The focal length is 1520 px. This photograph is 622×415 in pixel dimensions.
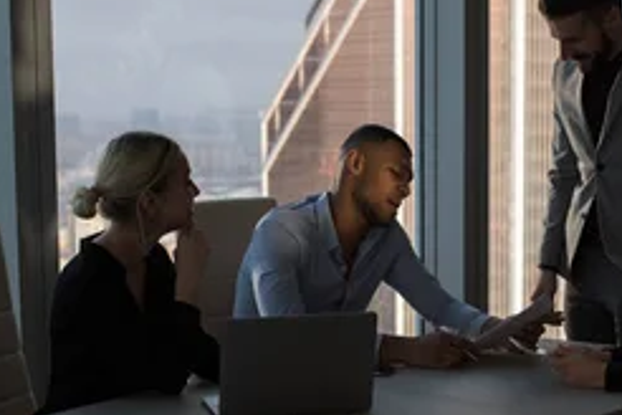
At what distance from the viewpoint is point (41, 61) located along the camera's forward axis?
3.94m

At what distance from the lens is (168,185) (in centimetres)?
322

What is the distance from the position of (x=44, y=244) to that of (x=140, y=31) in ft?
2.25

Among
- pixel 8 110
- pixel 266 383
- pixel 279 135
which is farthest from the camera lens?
pixel 279 135

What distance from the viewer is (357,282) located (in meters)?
3.64

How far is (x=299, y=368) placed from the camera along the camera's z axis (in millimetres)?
2868

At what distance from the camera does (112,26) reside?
13.9 feet

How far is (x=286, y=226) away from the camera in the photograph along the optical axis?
3.51 meters

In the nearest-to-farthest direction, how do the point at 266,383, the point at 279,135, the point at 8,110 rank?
1. the point at 266,383
2. the point at 8,110
3. the point at 279,135

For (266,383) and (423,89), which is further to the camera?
(423,89)

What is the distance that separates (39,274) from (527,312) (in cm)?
130

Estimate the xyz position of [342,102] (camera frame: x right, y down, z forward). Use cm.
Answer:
(10, -33, 479)

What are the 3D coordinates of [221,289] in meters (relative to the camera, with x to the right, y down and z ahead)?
(-0.24, 0.22, 4.09)

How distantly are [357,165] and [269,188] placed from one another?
1.12 metres

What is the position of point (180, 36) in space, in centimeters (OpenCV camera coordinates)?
(-36, -48, 437)

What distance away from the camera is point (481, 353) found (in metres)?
3.50

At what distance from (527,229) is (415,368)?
1992 millimetres

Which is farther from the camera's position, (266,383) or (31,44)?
(31,44)

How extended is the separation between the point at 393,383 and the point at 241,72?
153 centimetres

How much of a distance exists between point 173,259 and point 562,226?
1398 millimetres

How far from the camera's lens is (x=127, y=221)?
10.6 ft

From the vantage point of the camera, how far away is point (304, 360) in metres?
2.87

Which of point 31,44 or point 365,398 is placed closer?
point 365,398
